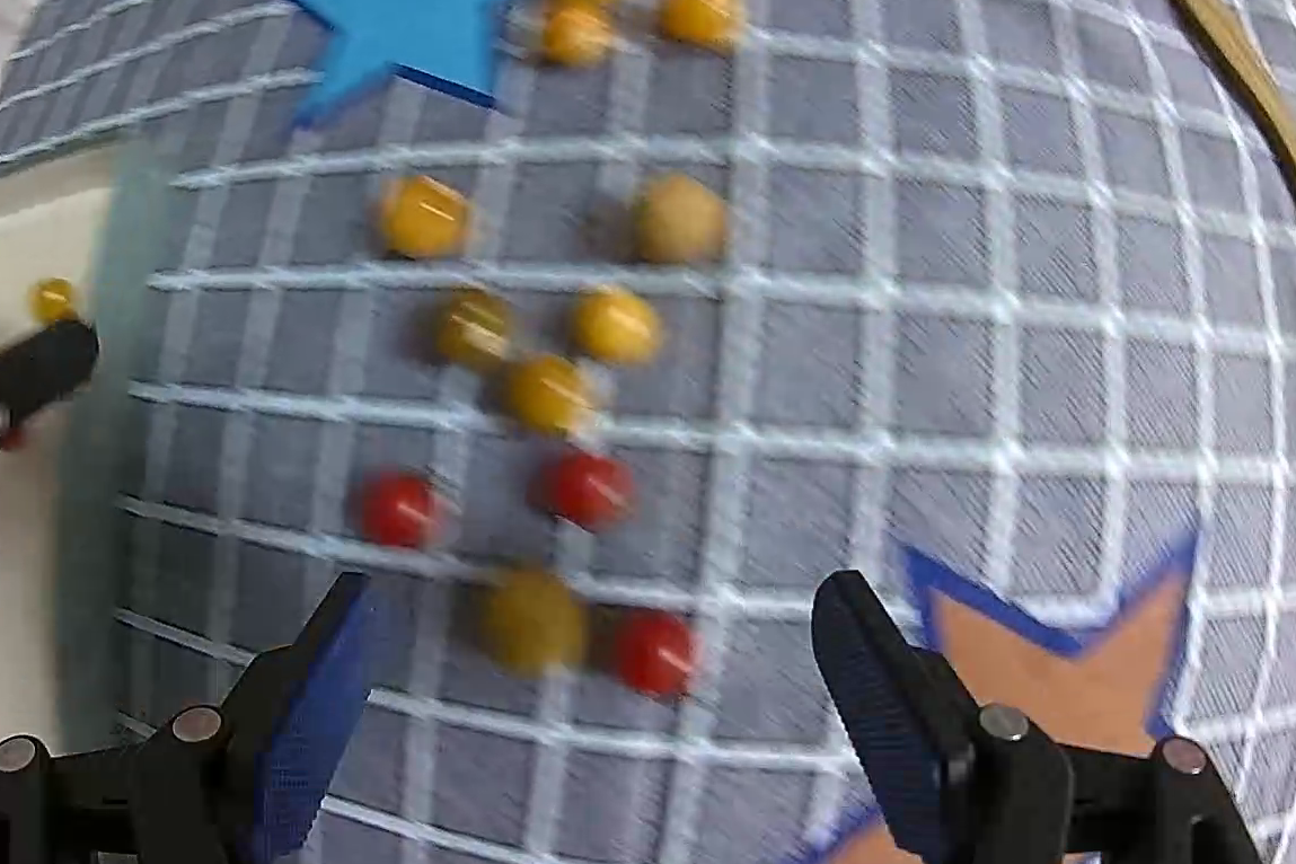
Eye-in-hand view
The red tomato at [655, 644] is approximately 2.0 centimeters in width.
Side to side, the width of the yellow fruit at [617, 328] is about 2.3 centimeters.
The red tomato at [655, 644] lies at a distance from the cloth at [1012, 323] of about 13.3 centimeters.
